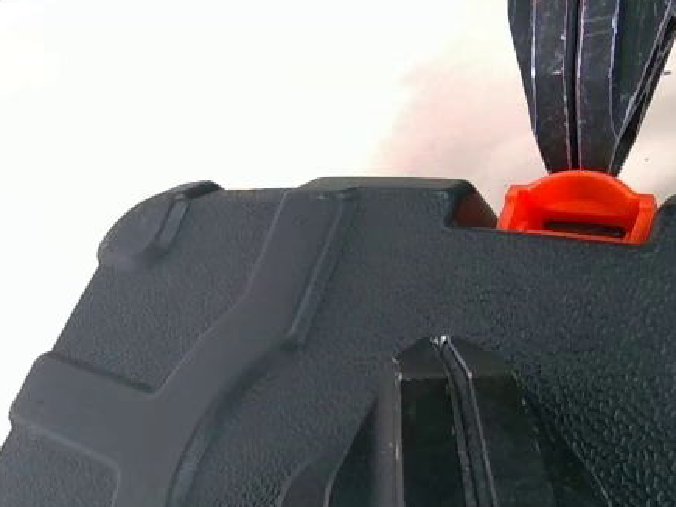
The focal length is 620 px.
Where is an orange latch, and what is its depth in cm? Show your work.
Location: (577, 207)
Endpoints: (505, 195), (655, 213)
Span in pixels = sqrt((655 - 505)^2 + (213 - 195)^2) = 151 px
Real span ≈ 2.8 cm
Depth = focal length * real span / span in pixels = 620 * 2.8 / 151 = 11.5 cm
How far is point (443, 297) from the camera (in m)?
0.12
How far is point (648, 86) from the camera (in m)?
0.11
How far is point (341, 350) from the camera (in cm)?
12.8
